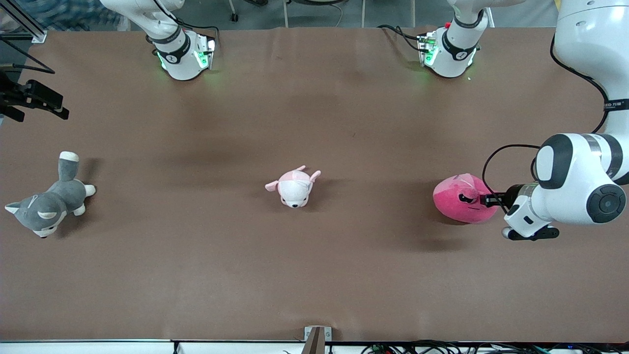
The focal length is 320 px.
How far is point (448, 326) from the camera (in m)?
0.96
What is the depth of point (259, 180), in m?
1.14
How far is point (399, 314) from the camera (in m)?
0.98
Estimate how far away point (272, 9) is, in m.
2.49
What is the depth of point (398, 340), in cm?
95.8
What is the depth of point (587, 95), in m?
1.25
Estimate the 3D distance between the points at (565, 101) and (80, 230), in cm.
180.6
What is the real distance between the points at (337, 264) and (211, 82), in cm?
85.2
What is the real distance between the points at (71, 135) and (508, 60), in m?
1.73
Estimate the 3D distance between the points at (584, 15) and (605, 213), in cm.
34.5
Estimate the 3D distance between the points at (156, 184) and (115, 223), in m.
0.18
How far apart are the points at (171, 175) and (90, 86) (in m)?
0.54
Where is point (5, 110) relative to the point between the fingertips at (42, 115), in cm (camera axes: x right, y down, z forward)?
-4.4, -0.3, -3.3
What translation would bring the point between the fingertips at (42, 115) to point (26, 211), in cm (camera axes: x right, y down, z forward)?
-28.4, 22.5, 28.3
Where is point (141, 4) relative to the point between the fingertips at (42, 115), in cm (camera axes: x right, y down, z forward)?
3.9, -38.8, 30.2
